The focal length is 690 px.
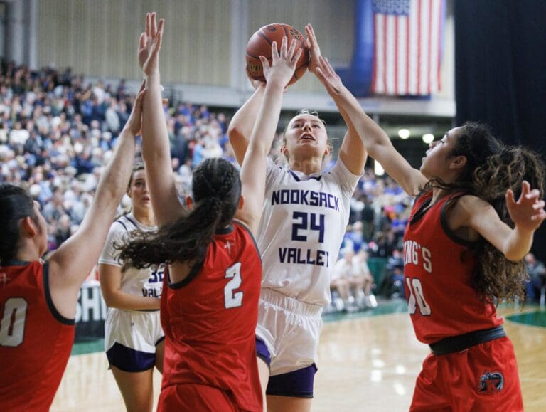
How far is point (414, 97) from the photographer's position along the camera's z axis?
22719 mm

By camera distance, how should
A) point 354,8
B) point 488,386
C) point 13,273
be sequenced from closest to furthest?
1. point 13,273
2. point 488,386
3. point 354,8

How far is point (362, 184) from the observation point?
816 inches

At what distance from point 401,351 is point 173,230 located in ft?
22.2

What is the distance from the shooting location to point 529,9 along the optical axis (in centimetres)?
1509

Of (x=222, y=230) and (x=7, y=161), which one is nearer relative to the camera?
(x=222, y=230)

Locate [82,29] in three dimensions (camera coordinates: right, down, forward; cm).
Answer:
(-581, -537, 2109)

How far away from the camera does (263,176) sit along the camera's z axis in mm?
2650

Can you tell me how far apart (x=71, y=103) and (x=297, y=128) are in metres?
13.1

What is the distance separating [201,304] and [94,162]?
39.6ft

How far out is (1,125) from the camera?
13156 mm

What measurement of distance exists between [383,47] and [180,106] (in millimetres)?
6873

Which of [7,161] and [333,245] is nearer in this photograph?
[333,245]

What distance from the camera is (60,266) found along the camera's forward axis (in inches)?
85.4

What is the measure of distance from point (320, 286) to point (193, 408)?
1315mm

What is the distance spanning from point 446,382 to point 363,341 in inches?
266

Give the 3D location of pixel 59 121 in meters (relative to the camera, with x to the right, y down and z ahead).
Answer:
(-4.39, -1.74, 14.24)

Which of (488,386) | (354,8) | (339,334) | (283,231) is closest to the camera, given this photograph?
(488,386)

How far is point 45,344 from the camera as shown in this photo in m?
2.14

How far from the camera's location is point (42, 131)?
45.6ft

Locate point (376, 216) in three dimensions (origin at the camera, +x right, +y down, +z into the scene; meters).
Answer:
(2.64, 0.27, 17.66)

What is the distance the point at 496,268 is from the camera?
2.76 m
